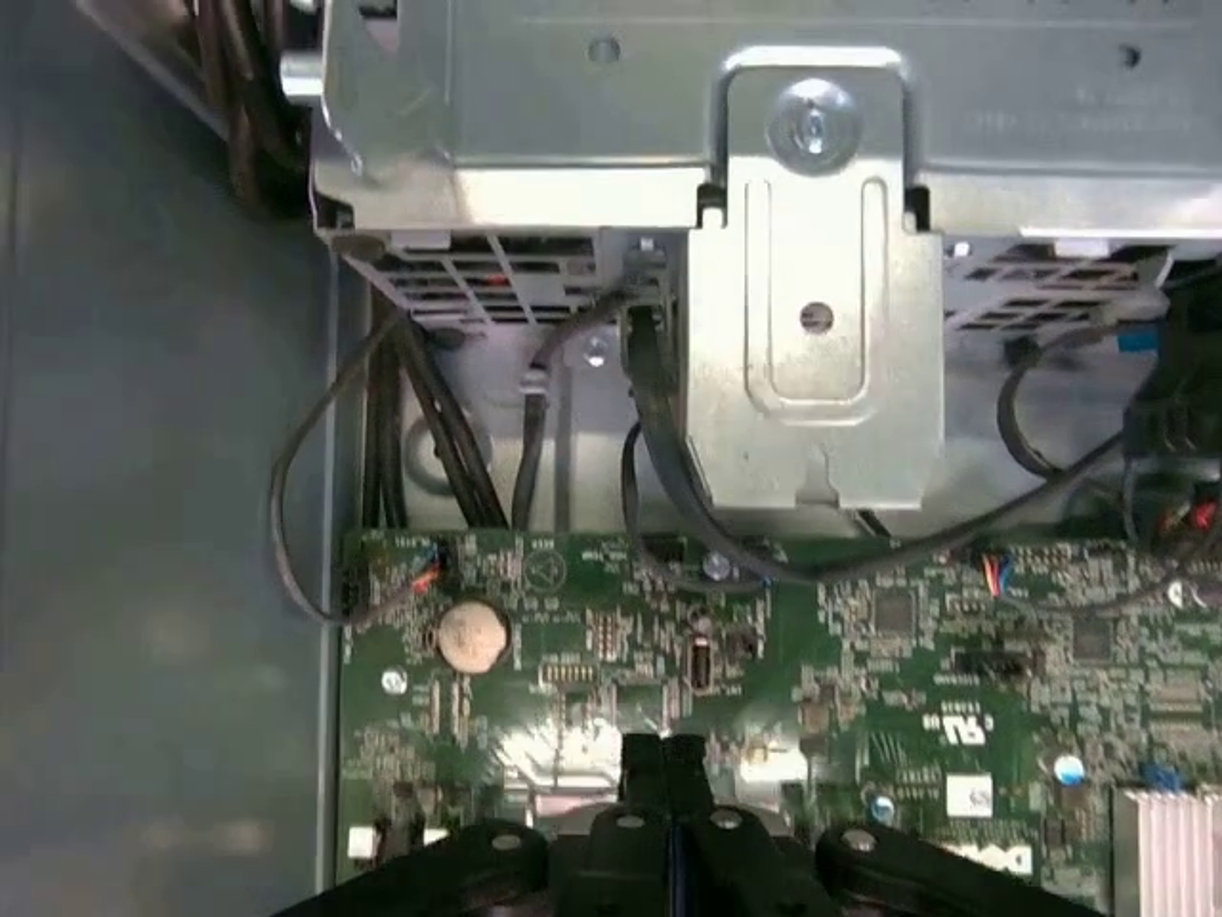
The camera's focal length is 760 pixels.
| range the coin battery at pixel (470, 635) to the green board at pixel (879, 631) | 11.8 centimeters |
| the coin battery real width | 2.0 centimeters |
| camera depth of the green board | 22.0 centimeters |
